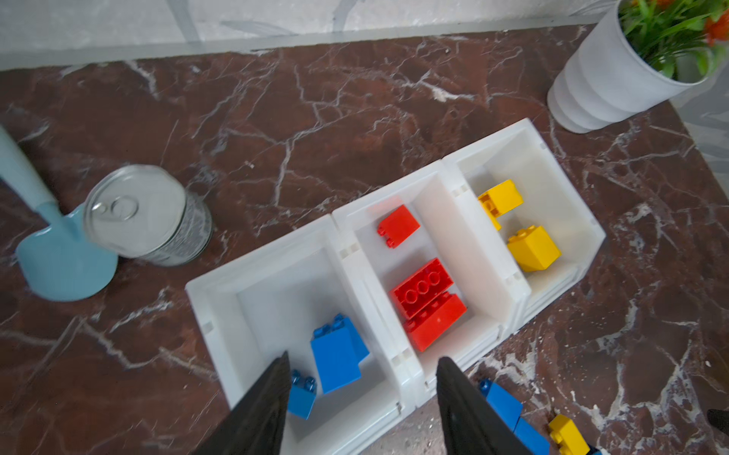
Prompt: To turn away from the yellow lego at pixel (535, 251), should the wrist camera pan right or left?
A) left
B) right
Response: A) left

Prompt: If a printed copy of the photo were rotated by 180 degrees once, where would the yellow lego at pixel (535, 251) be, left or right?
A) left
B) right
Response: A) left

